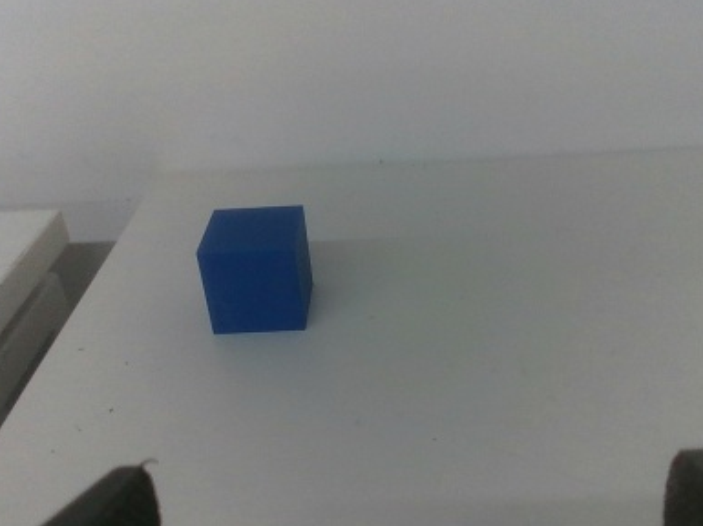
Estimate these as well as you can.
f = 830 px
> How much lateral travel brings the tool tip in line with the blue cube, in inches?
2.7 inches to the left
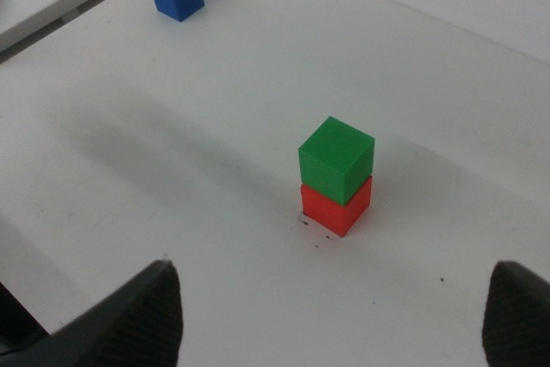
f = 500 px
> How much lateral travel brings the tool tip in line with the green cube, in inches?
0.8 inches to the right
